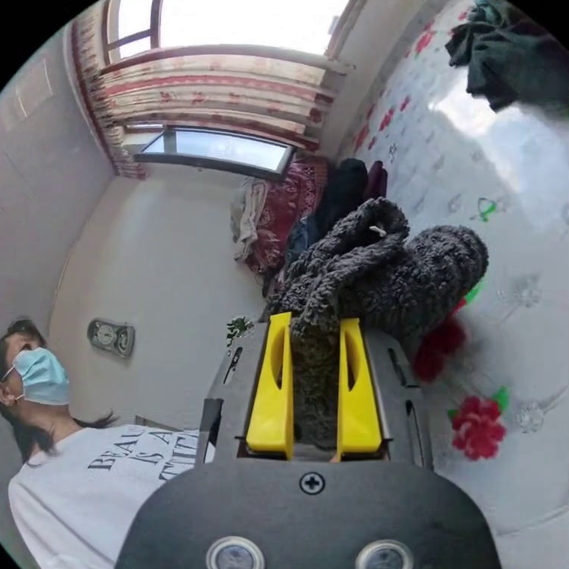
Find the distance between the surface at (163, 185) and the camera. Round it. roughly 8 ft
